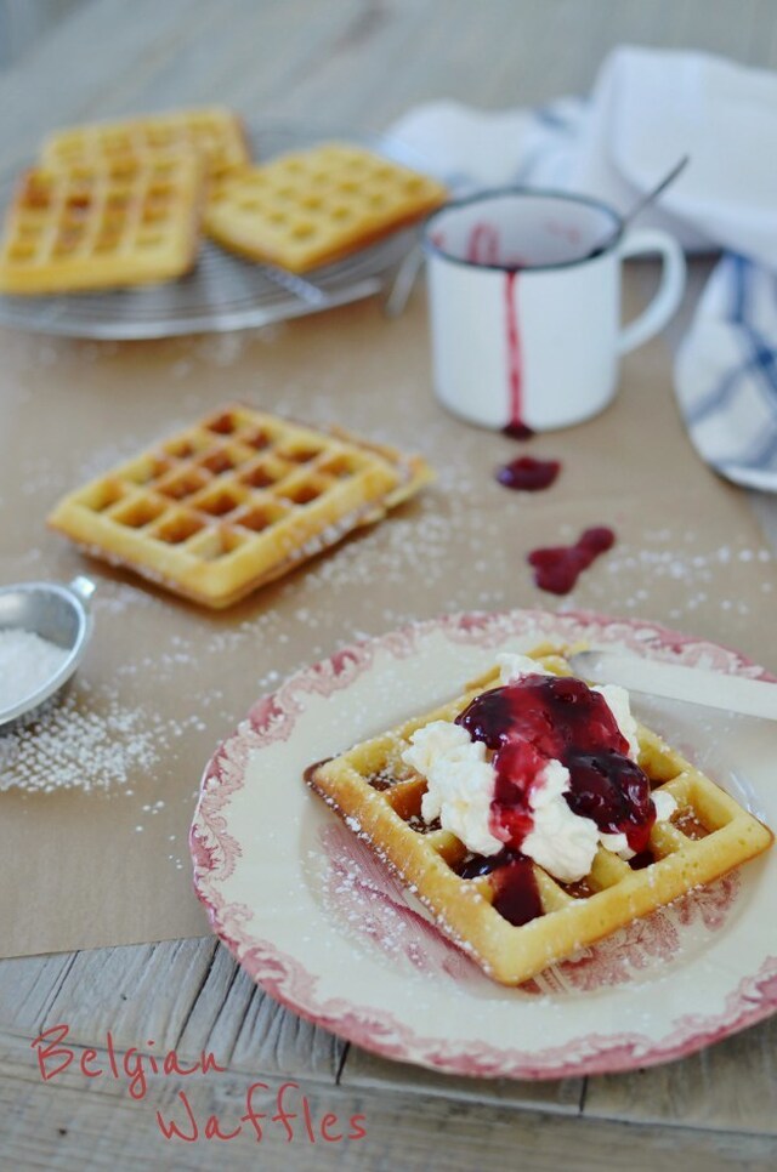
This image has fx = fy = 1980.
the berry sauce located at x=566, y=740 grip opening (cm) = 6.4
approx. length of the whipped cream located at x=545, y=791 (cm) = 8.0
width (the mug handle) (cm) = 2.9
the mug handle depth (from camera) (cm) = 82.6
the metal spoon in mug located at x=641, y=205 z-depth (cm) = 81.5
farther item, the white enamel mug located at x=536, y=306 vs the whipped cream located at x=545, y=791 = white enamel mug
